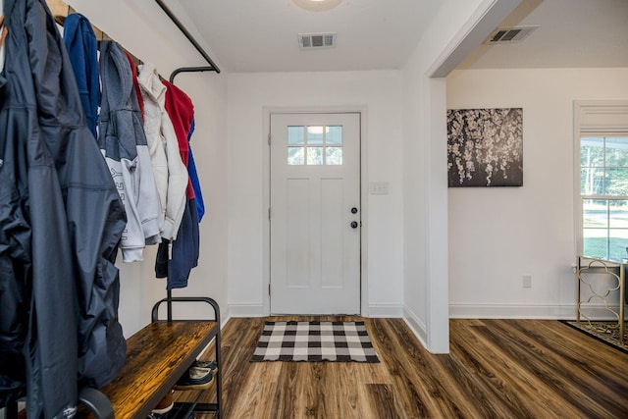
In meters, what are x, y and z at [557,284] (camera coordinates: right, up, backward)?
(2.41, -0.74, -2.84)

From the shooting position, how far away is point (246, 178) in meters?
2.95

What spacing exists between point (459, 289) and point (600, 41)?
8.01ft

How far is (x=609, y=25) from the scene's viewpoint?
7.14 feet

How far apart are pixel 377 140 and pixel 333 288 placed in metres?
1.57

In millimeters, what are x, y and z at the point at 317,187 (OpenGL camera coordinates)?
(35, 220, -2918)

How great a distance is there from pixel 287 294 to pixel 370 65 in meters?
2.43

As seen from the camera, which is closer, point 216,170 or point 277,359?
point 277,359

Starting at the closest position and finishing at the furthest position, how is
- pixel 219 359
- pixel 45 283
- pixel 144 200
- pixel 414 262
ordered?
pixel 45 283 → pixel 144 200 → pixel 219 359 → pixel 414 262

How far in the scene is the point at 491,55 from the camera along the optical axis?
260cm

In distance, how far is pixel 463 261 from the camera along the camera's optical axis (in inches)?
113

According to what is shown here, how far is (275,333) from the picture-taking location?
2514 mm

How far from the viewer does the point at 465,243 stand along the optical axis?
2857 millimetres

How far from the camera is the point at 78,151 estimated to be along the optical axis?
0.74 meters

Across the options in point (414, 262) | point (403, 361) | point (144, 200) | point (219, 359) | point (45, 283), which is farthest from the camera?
point (414, 262)

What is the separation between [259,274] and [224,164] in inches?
45.8

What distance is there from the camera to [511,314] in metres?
2.84

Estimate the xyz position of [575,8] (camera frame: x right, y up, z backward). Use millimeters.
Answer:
(1815, 1396, -1989)

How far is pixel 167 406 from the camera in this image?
47.1 inches

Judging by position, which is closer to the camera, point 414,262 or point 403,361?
point 403,361

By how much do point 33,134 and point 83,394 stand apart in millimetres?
635

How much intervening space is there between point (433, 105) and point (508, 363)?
195cm
